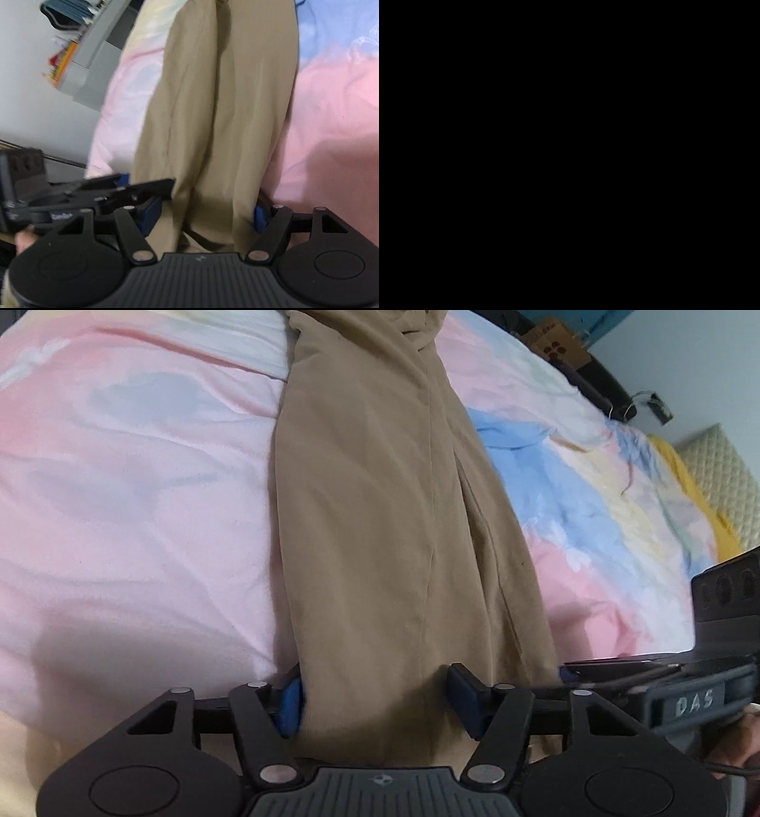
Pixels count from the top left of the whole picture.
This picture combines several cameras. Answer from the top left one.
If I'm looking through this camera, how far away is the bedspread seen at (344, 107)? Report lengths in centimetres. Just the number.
11.6
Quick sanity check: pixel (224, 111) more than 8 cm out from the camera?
yes
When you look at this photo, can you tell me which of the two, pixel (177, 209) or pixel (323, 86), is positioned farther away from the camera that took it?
pixel (177, 209)
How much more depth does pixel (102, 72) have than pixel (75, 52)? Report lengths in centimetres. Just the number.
16.1
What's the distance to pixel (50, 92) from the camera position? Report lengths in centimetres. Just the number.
111.7
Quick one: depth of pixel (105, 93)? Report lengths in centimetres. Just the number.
114.2
